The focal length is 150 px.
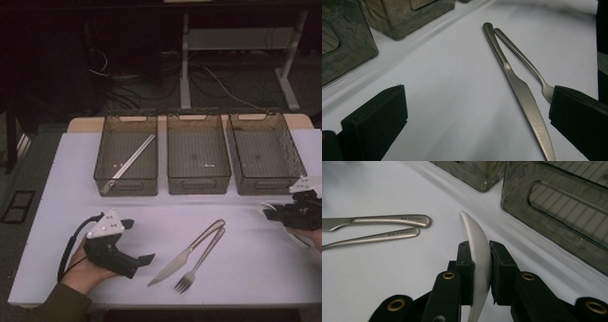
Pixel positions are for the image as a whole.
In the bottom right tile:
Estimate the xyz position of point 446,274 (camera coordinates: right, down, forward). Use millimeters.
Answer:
(-9, 16, 71)

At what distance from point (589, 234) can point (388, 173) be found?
0.984 ft

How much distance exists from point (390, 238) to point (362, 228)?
0.049 meters

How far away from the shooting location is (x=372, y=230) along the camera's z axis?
0.640 ft

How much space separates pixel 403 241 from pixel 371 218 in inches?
2.39

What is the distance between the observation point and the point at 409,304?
0.183 ft

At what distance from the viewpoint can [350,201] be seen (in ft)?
0.748

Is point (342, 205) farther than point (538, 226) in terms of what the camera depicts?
Yes

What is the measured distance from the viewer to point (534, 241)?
0.161m

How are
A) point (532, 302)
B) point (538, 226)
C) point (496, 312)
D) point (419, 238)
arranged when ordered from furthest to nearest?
point (419, 238) → point (538, 226) → point (496, 312) → point (532, 302)

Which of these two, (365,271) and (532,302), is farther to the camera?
(365,271)

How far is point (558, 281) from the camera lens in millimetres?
138

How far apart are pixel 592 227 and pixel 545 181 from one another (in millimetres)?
92

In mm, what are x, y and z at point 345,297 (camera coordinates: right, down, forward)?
(-128, 60, 157)

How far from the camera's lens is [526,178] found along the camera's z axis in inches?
5.08

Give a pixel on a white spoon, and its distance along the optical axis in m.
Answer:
(477, 248), 0.088 m

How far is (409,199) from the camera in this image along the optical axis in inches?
8.44

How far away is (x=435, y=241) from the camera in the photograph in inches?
6.91
